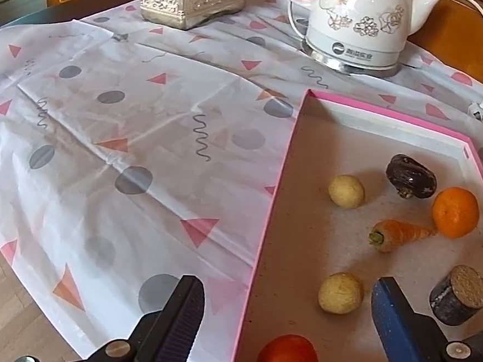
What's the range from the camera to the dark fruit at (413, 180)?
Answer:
25.6 centimetres.
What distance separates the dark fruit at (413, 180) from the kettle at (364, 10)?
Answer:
They're about 26.1 centimetres apart.
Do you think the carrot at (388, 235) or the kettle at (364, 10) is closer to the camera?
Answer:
The carrot is nearer.
